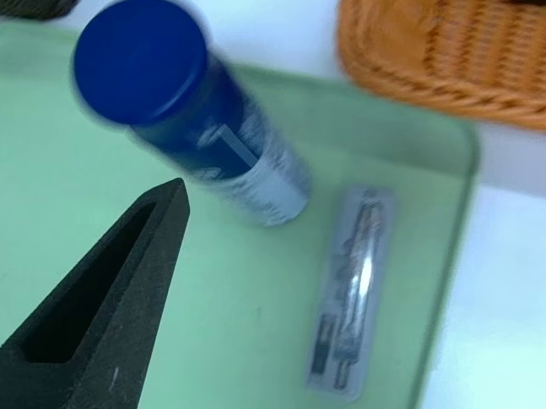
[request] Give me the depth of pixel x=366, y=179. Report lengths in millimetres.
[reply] Somewhere near 340 millimetres.
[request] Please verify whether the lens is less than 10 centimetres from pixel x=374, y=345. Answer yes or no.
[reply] no
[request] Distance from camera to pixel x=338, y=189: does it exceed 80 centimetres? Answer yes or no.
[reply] no
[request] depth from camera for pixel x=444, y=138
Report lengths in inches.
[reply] 13 inches from the camera.
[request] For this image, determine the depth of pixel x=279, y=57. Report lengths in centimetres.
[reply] Pixel x=279, y=57 sits about 38 centimetres away.
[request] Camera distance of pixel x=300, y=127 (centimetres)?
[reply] Roughly 36 centimetres.
